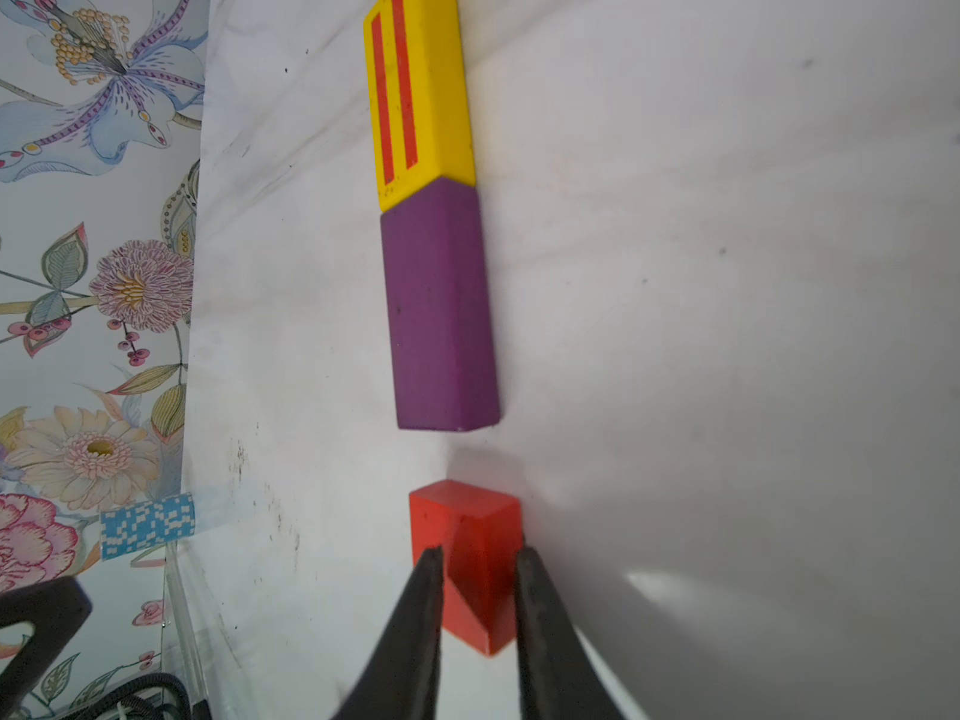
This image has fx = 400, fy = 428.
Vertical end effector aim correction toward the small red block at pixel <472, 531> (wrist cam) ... up
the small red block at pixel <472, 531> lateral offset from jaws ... left 0.1 cm
